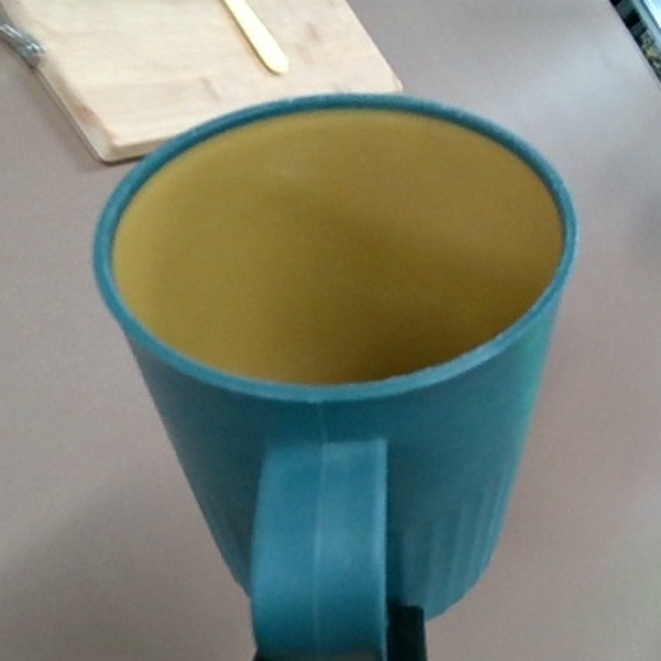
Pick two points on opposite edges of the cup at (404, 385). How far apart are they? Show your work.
True size ~ 6.9 cm
Edge pixels: (188, 479), (553, 321)
Size in pixels = sqrt((553 - 188)**2 + (479 - 321)**2) = 398 px
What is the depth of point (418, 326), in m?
0.17
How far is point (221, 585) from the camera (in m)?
0.34
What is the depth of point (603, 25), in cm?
128.0
